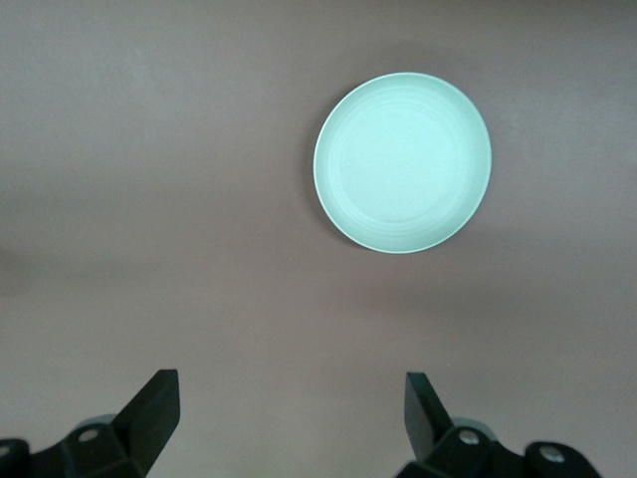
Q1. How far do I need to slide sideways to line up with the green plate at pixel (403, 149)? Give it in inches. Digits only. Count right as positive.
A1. 4.8

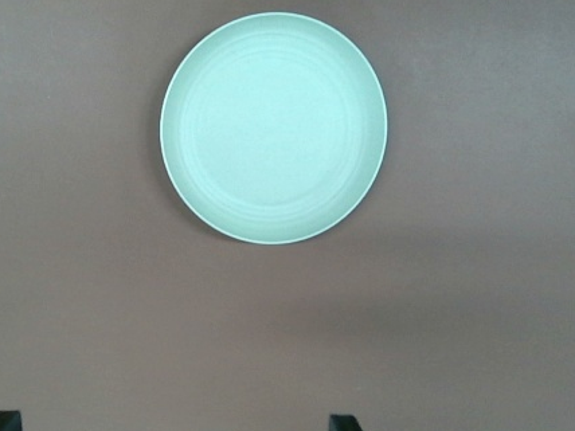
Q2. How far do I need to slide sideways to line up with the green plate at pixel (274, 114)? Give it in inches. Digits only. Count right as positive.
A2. 3.0

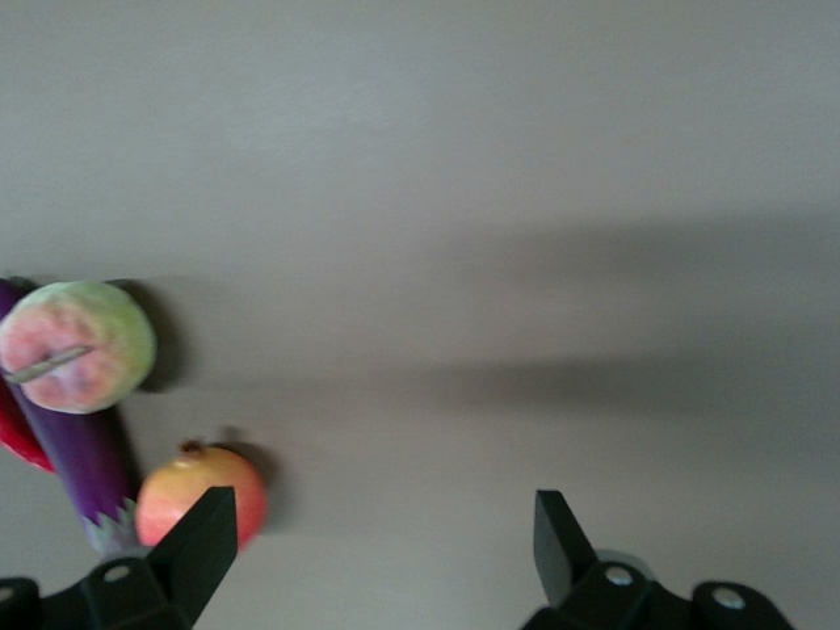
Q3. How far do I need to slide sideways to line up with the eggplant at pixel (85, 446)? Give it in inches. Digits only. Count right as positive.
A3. -8.8

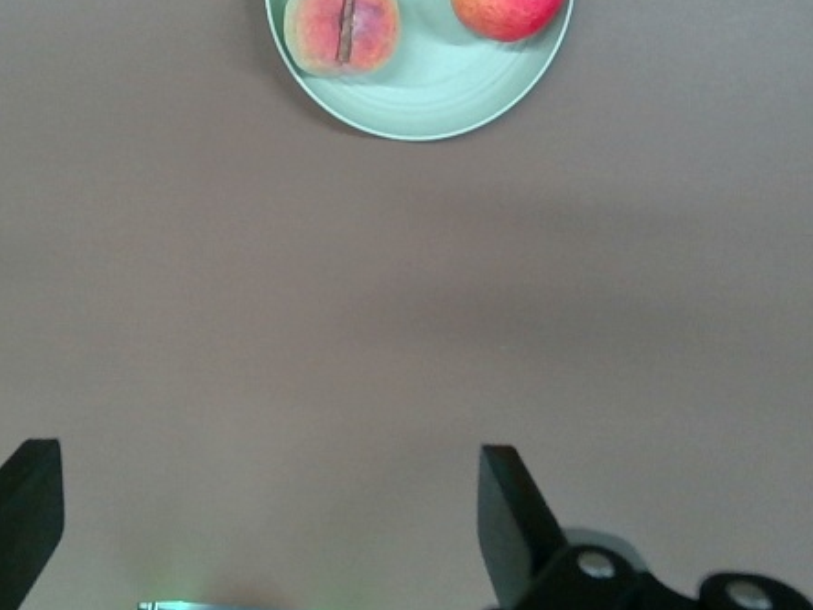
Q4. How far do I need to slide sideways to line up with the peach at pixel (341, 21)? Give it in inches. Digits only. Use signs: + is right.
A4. 1.0

